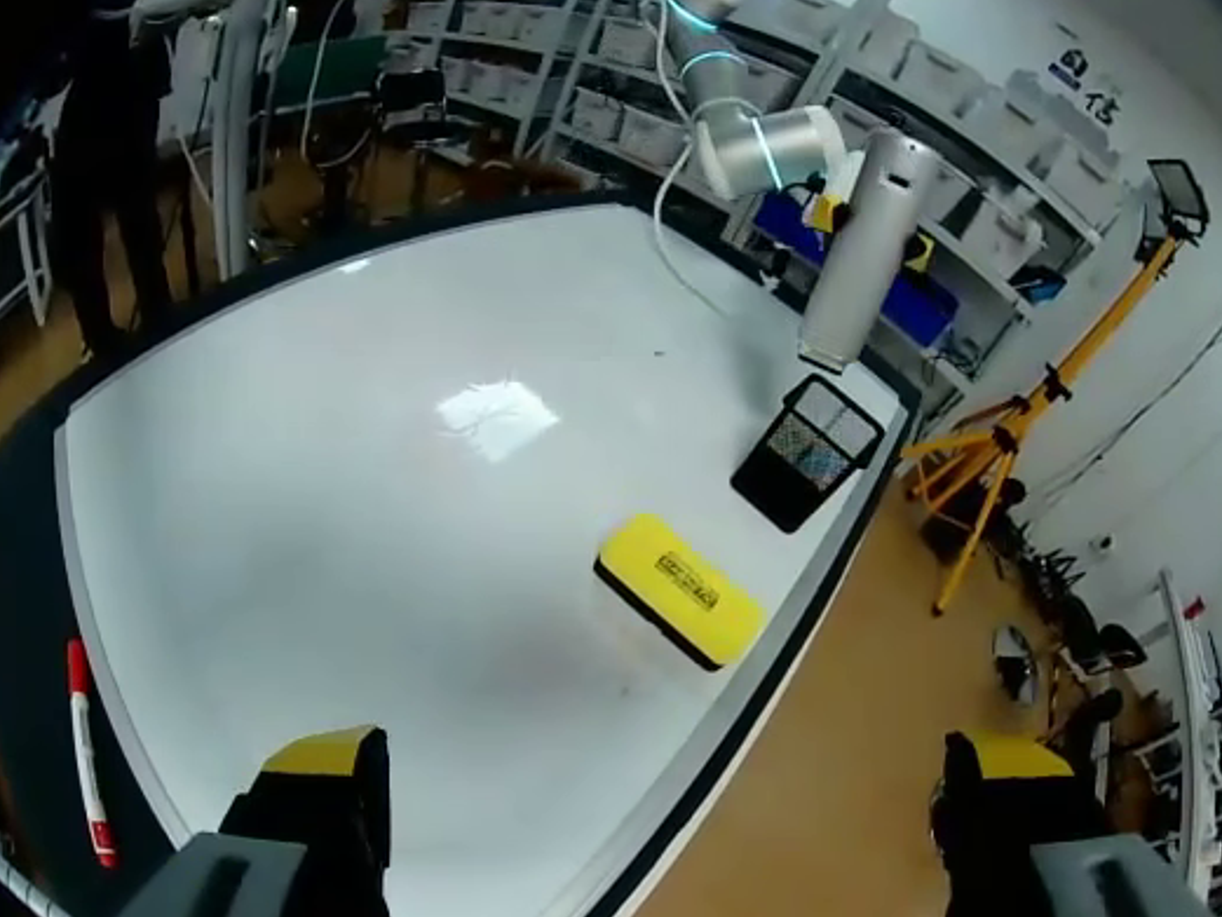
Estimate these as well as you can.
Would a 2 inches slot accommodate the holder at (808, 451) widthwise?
no

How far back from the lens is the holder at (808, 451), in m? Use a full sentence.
The z-distance from the camera to the holder at (808, 451) is 0.364 meters.

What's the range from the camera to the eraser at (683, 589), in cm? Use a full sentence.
From where the picture was taken, the eraser at (683, 589) is about 30.7 centimeters away.

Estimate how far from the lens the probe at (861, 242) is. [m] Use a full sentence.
The camera is separated from the probe at (861, 242) by 0.269 meters.

